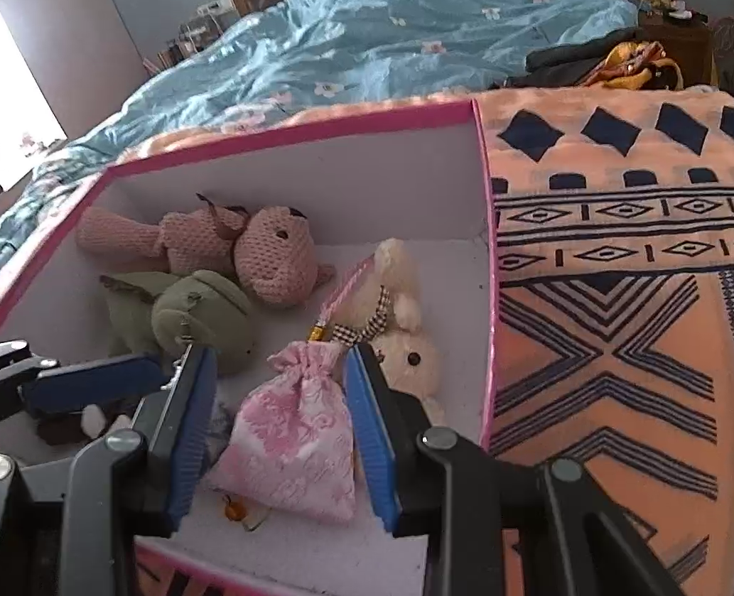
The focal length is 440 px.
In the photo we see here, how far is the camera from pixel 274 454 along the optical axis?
0.192 meters

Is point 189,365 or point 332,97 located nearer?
point 189,365

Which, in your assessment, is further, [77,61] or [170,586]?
[77,61]

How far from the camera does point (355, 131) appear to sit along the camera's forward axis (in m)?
0.246

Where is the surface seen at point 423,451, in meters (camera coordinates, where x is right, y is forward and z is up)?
(0.012, 0.083, -0.030)

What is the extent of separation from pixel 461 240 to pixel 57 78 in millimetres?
2540

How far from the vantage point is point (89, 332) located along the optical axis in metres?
0.288

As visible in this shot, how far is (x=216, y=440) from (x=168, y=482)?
138mm

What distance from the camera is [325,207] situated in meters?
0.295

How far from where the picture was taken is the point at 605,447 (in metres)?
0.190

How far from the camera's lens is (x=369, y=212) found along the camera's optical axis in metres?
0.293

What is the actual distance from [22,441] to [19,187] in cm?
216.9

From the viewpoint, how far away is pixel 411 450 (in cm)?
8.4

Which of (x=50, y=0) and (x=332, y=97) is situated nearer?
(x=332, y=97)

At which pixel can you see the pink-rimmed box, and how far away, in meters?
[320, 171], 0.273 meters

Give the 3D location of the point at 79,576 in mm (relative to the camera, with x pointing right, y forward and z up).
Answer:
(-39, 44, -43)

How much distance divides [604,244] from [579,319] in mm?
65

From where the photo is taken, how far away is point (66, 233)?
0.267 m
